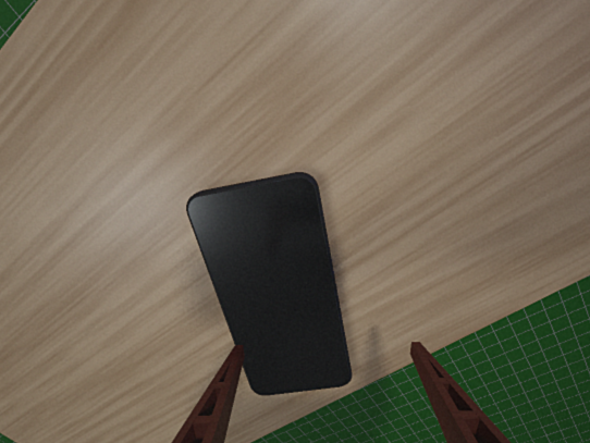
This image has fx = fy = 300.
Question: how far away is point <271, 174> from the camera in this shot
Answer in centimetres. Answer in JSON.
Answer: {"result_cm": 16.4}

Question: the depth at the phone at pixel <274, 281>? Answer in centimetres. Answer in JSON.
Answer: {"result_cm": 17.5}

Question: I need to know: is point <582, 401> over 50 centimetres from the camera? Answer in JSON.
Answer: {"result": false}

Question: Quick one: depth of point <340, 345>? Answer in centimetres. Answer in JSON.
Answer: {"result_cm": 18.8}

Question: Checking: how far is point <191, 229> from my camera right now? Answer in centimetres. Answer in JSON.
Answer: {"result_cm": 17.7}

